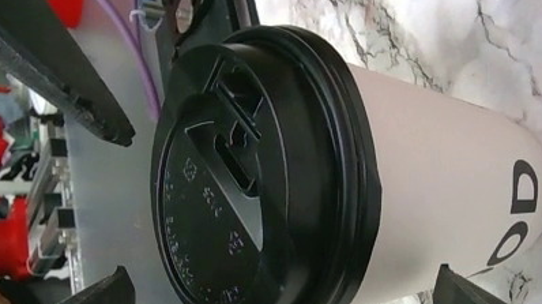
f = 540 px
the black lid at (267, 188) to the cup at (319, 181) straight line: 0.5 inches
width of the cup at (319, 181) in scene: 3.0 inches
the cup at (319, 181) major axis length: 4.5 inches
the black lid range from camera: 4.9 inches
